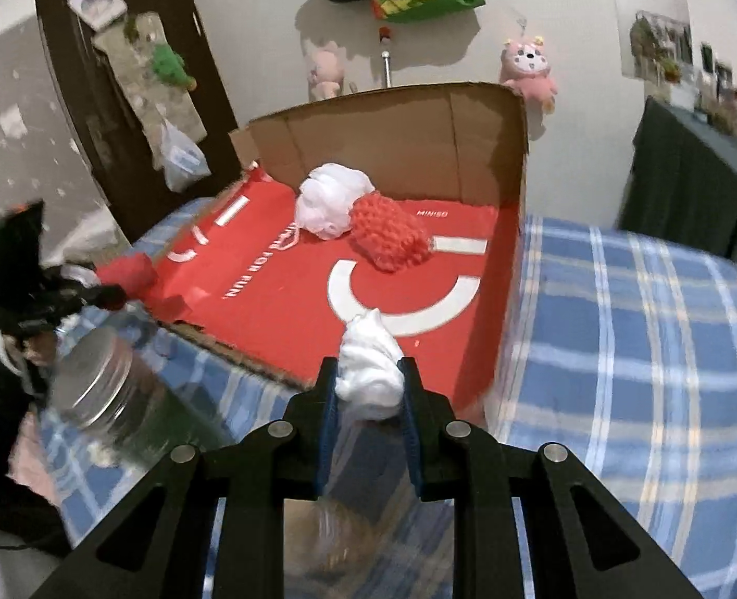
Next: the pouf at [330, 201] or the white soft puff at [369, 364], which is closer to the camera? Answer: The white soft puff.
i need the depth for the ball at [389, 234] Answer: ~268 mm.
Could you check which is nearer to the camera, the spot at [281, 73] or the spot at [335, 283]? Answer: The spot at [335, 283].
